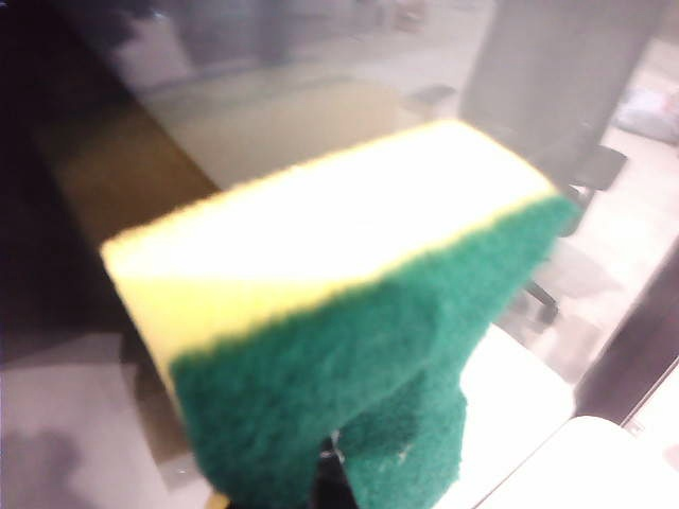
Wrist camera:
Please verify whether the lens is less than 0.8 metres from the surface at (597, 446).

yes

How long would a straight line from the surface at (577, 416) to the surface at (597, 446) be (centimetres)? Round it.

5 centimetres

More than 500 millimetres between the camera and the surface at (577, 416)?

yes

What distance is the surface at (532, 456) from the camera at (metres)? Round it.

0.56 metres

